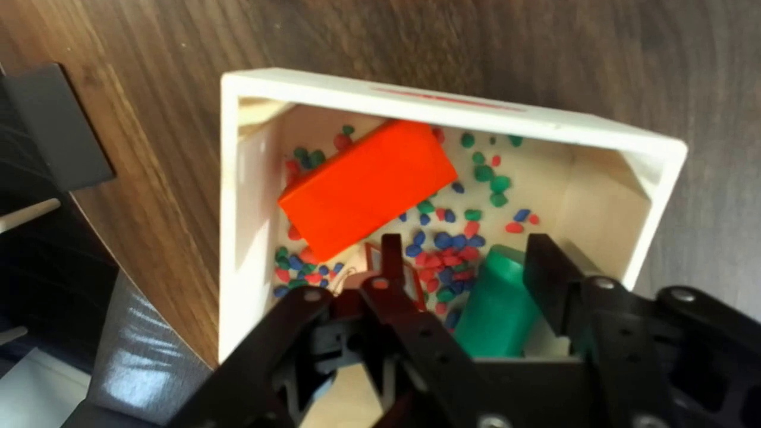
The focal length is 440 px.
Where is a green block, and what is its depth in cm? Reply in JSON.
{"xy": [496, 302], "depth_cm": 18.0}
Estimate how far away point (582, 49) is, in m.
0.170
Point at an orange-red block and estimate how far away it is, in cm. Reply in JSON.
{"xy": [368, 187], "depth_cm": 15.4}
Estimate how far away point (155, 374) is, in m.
1.017
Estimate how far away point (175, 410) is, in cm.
105.2
